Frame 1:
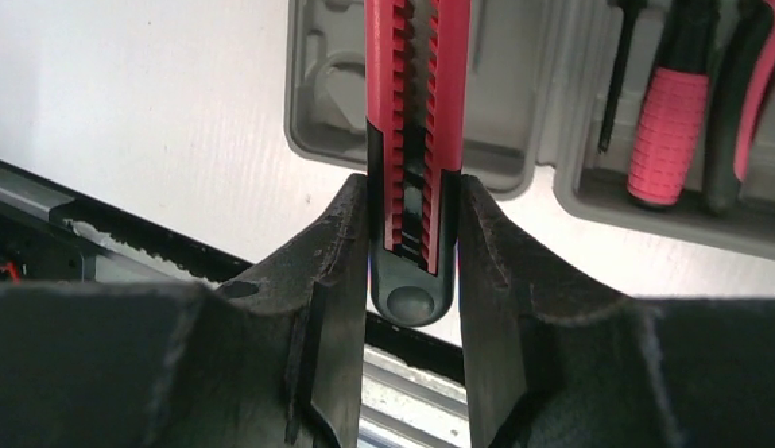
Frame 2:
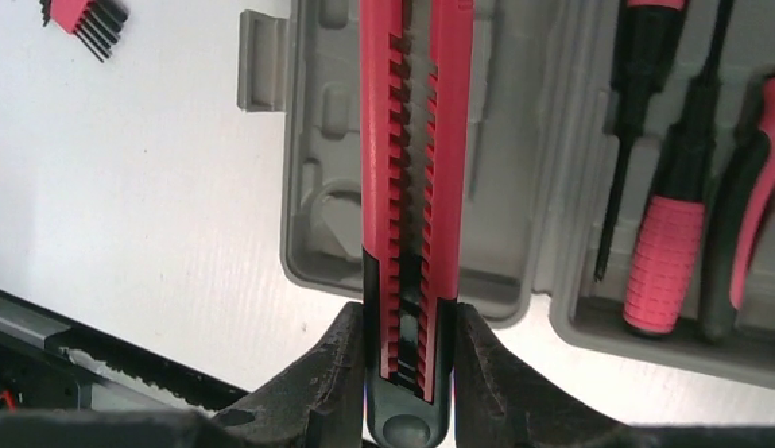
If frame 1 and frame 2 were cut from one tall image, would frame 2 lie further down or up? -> up
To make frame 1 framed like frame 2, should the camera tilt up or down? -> up
